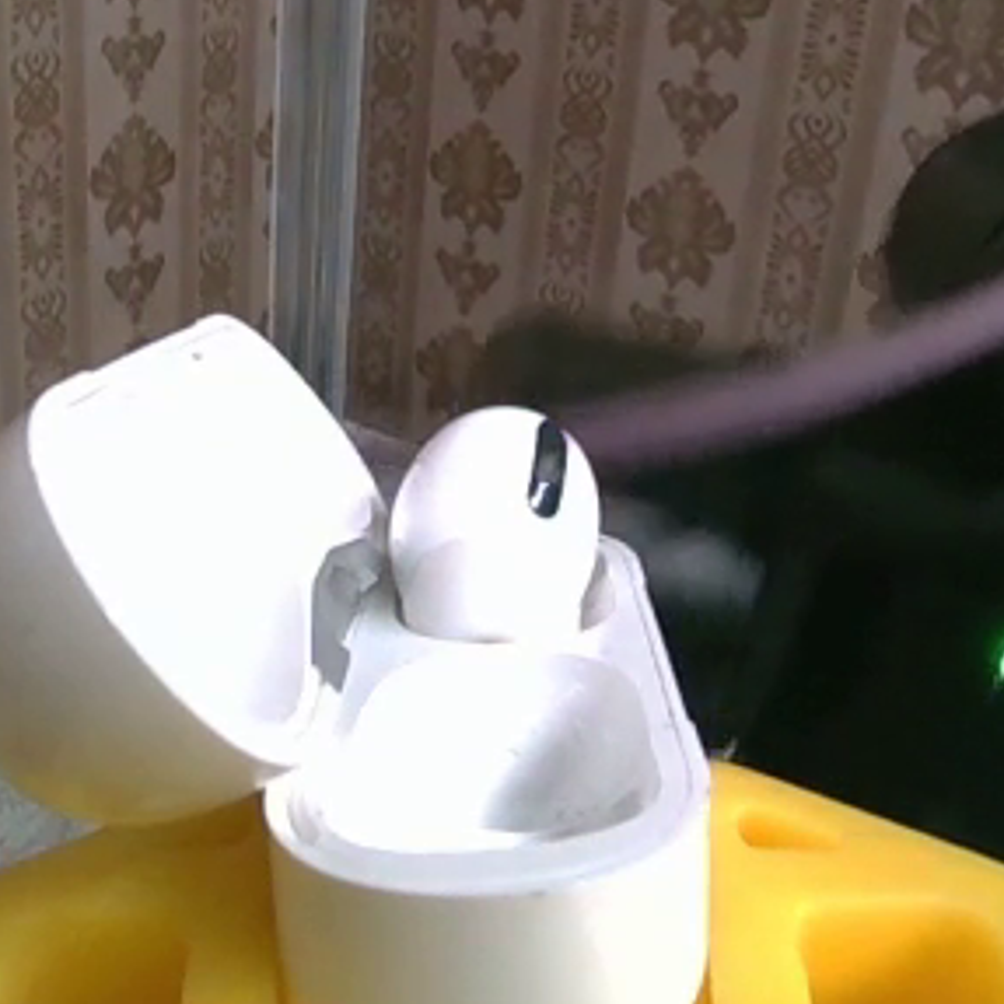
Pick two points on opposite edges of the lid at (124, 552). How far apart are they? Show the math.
Real size: about 2.0 cm
Edge pixels: (11, 431), (305, 745)
Size in the image = sqrt((305 - 11)^2 + (745 - 431)^2) = 430 px
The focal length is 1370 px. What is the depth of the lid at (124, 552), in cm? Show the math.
Distance from the camera = focal length * real size / size in the image = 1370 * 2.0 / 430 = 6.4 cm
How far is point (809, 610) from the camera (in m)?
0.237
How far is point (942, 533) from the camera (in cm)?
21.8
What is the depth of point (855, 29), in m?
0.713
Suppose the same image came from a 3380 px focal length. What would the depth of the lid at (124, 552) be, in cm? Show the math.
Distance from the camera = focal length * real size / size in the image = 3380 * 2.0 / 430 = 15.7 cm
